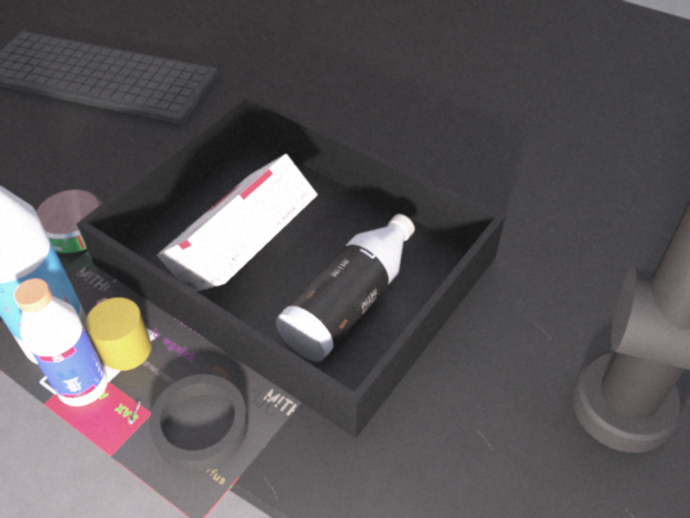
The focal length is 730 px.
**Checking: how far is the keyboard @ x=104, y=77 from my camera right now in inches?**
44.3

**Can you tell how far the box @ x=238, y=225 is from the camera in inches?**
31.8

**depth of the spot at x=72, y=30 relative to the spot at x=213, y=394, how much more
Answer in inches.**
18.0

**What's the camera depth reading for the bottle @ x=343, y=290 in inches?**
31.0

